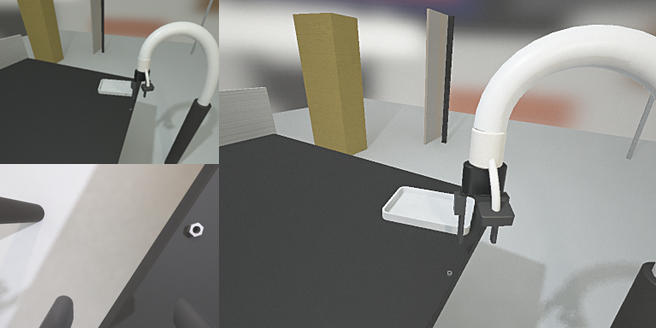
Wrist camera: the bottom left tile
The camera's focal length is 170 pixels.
> Determine the distance from point 158,254 to the nut at pixel 198,230. In metres, please. Leave out the unit.
0.036
> Could you estimate how far the nut at pixel 198,230 is from the camera? In metres, please. Leave out the unit.
0.138
> Give me the range from the camera to point 201,195. In metres, please. Leave out the unit.
0.136
> What distance separates point 162,225 from point 108,266? In metres, please. Leave out the unit.
0.338
> Could you work out the distance between point 116,287 and point 39,168? In metres, please. Leave out the unit.
0.698
> How far are point 201,195 and point 71,187 from each other? In metres, please. Leave out the unit.
0.771
> How far does the camera sit from point 158,254? In metres, please. Leave out the unit.
0.144
